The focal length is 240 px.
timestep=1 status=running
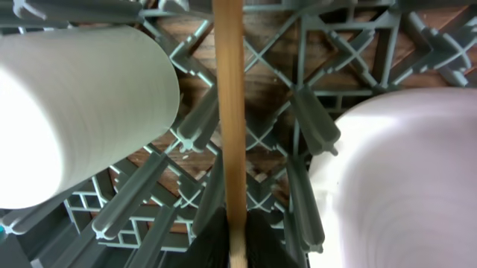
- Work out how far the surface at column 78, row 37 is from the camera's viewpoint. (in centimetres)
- 10.2 cm
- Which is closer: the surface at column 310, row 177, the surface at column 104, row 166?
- the surface at column 104, row 166
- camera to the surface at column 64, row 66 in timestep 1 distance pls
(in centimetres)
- 8.6 cm
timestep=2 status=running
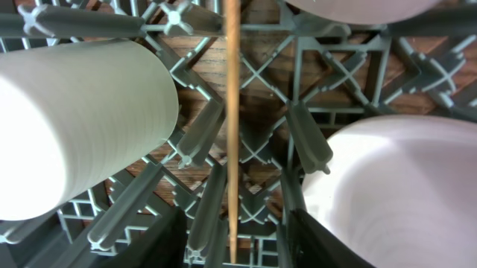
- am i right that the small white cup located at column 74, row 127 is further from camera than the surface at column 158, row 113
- no
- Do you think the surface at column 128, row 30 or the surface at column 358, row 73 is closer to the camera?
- the surface at column 128, row 30
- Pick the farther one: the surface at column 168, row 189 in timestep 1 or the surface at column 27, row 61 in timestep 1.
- the surface at column 168, row 189 in timestep 1
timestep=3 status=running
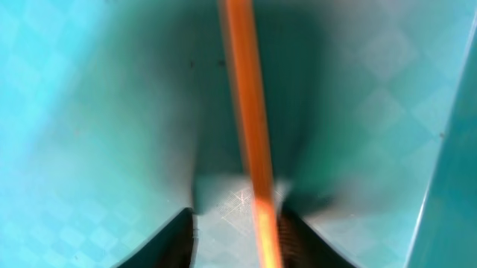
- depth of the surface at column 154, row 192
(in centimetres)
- 10.3 cm
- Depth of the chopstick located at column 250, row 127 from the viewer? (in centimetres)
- 8.1 cm
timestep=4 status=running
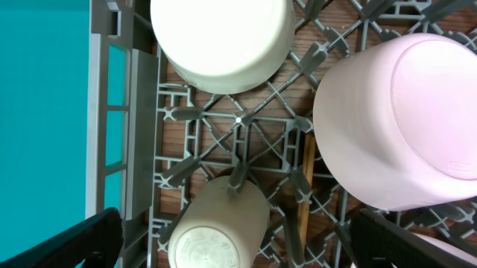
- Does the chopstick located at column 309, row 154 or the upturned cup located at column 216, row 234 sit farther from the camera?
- the chopstick
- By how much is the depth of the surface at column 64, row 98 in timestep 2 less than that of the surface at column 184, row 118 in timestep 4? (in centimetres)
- 11.8 cm
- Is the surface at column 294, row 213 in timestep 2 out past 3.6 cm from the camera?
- yes
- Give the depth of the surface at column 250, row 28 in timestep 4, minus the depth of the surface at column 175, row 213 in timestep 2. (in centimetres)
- 8.0 cm
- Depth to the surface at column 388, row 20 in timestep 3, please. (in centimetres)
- 6.6 cm
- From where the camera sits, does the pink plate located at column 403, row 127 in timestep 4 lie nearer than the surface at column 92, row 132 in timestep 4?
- yes
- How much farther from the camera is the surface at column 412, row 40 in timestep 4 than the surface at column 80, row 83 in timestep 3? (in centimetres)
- 4.9 cm
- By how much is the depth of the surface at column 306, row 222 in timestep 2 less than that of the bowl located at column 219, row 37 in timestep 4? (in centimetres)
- 9.1 cm
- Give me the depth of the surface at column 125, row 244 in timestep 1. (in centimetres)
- 23.9 cm
